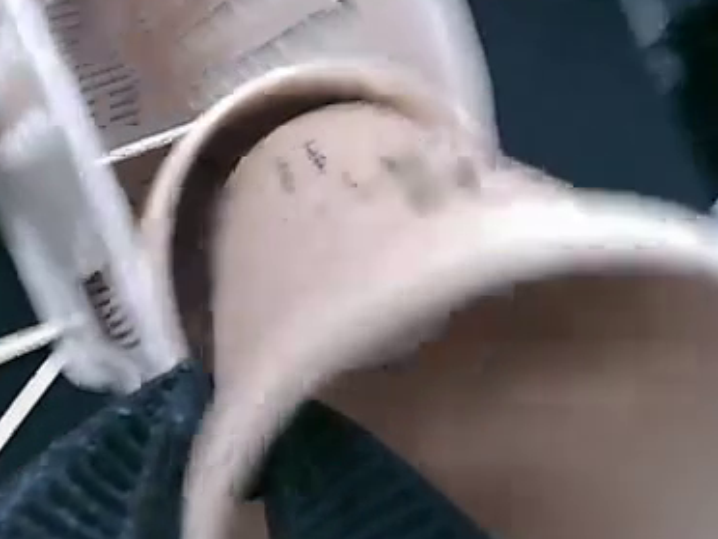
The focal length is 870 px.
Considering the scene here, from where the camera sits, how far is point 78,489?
99mm

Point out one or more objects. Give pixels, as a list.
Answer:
- paper cup (547,398)

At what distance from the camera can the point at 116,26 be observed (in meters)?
0.29

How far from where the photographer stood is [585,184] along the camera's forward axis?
394mm

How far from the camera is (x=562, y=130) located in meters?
0.39

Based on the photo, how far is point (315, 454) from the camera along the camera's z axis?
0.365 ft

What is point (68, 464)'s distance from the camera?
0.10 m
